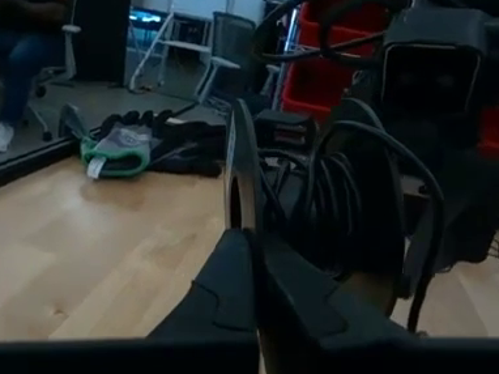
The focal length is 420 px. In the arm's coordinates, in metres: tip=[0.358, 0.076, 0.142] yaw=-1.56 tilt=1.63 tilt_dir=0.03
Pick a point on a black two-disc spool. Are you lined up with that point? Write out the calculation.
Black two-disc spool: at (243, 181)
Spot straight below the gripper: (257, 251)
Offset right in the picture ~ -0.006 m
Offset up in the picture ~ 0.017 m
Picture right, in the arm's axes = (cos(yaw), sin(yaw)) = (cos(-1.56), sin(-1.56)) = (0.011, -1.000)
Picture up, in the arm's axes = (-sin(yaw), cos(yaw)) = (1.000, 0.011)
Move = offset right * picture right + offset up * picture up = -0.006 * (0.011, -1.000) + 0.017 * (1.000, 0.011) = (0.017, 0.006) m
Goal = tip + move = (0.358, 0.076) + (0.017, 0.006) = (0.375, 0.082) m
Distance to move = sqrt(0.017**2 + 0.006**2) = 0.018 m
Lined up (within 0.02 m)? 0.018 < 0.02, so yes
